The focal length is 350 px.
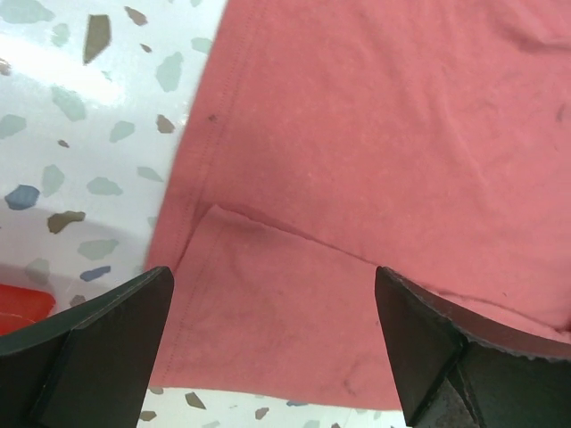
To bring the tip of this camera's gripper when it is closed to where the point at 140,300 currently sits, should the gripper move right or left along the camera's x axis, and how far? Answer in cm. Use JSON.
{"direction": "left", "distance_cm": 4.2}

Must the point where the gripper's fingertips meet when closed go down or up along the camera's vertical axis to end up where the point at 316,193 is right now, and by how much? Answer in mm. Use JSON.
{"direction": "up", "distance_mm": 40}

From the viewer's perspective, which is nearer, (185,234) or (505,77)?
(185,234)

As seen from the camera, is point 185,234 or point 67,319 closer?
point 67,319

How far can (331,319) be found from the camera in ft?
0.839

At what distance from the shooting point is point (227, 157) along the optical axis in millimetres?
209

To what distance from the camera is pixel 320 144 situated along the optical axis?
0.227m

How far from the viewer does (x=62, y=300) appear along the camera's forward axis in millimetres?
194

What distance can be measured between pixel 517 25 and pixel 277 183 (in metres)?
0.221

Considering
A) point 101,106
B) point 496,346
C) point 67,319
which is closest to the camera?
point 496,346

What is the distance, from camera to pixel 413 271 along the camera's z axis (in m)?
0.272

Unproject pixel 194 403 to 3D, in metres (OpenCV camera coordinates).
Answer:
(-0.066, 0.126, 0.233)

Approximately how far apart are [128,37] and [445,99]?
21.0 cm

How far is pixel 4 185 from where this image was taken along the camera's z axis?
175 mm

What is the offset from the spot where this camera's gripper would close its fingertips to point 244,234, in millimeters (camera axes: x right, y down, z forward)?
(-21, -14, 74)

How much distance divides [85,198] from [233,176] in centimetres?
8.2

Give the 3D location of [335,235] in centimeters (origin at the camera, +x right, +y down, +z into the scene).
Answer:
(3.1, 1.3, 24.3)

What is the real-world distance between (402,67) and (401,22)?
2.8cm

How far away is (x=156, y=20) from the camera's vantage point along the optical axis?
0.183 m

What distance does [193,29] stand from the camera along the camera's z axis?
19.0 centimetres

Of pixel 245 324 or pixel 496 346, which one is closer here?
pixel 496 346

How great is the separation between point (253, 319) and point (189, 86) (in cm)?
15.2

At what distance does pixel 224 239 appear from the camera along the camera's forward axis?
0.218m

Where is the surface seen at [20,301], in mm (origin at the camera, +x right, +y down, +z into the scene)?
(-131, 41, 166)

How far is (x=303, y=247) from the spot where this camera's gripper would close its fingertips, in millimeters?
90

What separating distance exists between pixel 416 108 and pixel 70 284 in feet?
0.811

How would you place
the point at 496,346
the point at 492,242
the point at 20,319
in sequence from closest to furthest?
the point at 496,346, the point at 20,319, the point at 492,242
